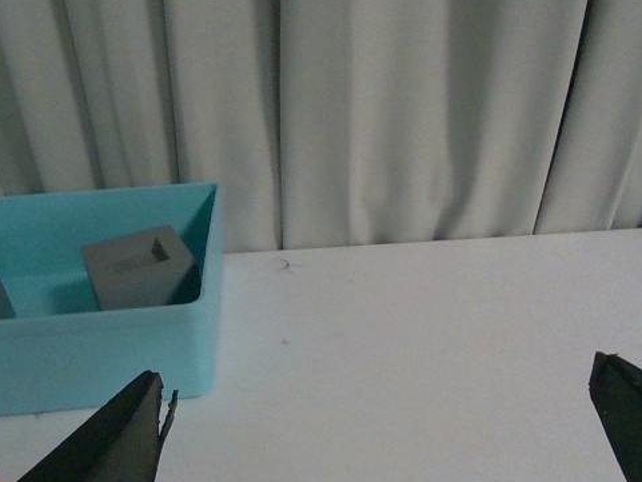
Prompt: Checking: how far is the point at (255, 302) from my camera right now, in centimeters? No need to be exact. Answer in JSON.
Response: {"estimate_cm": 57}

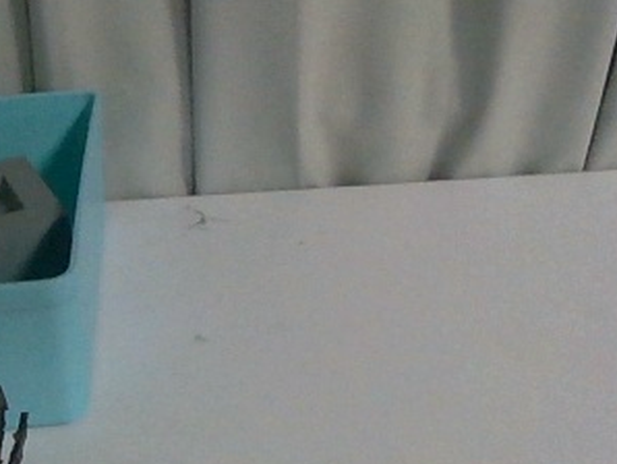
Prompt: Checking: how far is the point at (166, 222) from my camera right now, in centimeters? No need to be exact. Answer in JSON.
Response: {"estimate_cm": 62}

